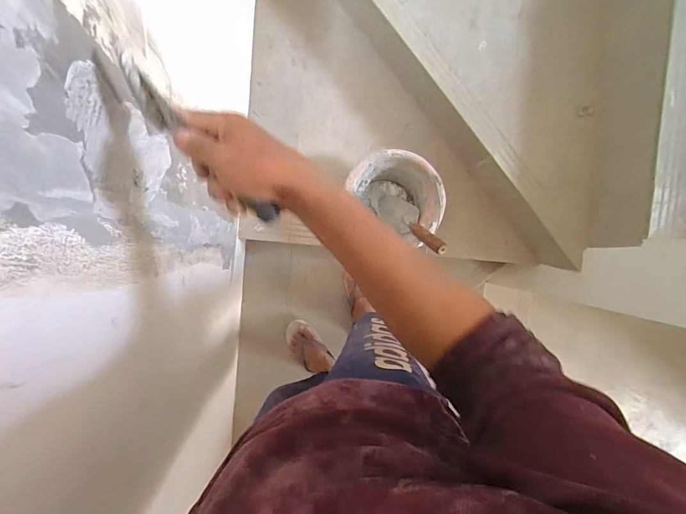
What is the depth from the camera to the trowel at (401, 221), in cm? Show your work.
Opposite edges: (377, 201), (446, 244)
Physical span parallel to the image plane ≈ 20.6 cm
Span in pixels = √((446 - 377)² + (244 - 201)²) = 81 px
Focal length ≈ 390 px
Depth = focal length × physical span / span in pixels = 390 × 20.6 / 81 = 99.2 cm
